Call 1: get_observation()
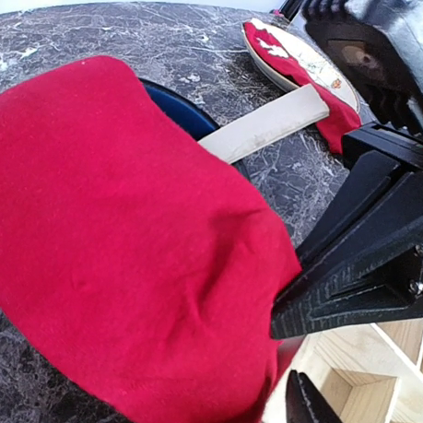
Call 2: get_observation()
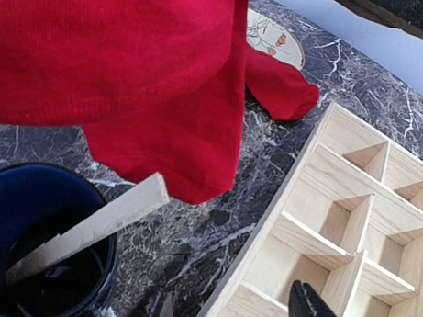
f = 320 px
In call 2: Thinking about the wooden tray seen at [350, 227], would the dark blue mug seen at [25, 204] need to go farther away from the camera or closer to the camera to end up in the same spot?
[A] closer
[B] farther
[B] farther

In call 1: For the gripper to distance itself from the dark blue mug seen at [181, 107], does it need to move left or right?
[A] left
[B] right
[B] right

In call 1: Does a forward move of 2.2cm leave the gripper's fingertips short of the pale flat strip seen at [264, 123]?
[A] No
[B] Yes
[B] Yes

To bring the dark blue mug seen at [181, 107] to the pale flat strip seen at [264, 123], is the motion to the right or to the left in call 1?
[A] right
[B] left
[A] right

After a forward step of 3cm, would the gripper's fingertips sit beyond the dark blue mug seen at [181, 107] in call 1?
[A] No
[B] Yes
[A] No

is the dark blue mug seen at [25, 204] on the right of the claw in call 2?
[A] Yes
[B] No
[B] No

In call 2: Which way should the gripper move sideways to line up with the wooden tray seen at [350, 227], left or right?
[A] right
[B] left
[A] right

